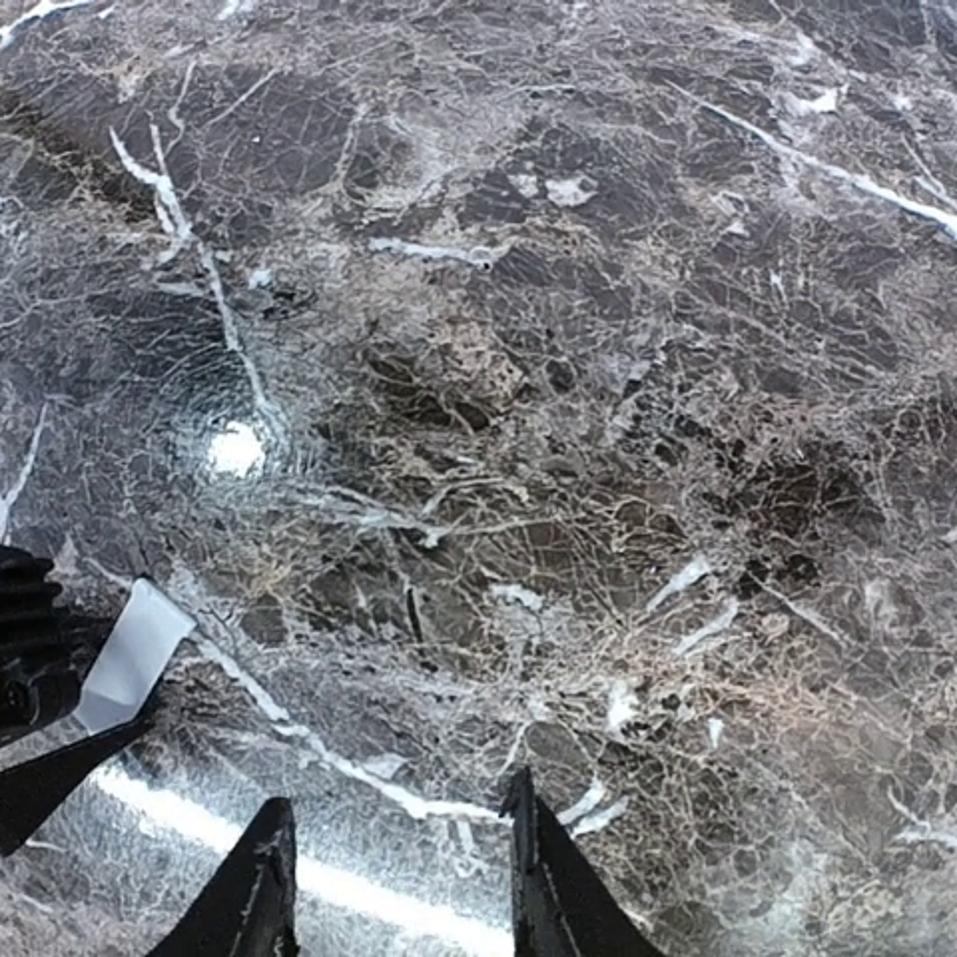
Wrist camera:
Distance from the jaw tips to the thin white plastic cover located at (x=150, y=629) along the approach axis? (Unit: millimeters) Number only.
116

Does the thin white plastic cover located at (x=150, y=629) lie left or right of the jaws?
left

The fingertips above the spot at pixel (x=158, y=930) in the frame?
yes

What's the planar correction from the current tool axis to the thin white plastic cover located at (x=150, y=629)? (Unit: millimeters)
left: 87 / down: 55

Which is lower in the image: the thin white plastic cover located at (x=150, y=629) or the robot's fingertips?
the robot's fingertips

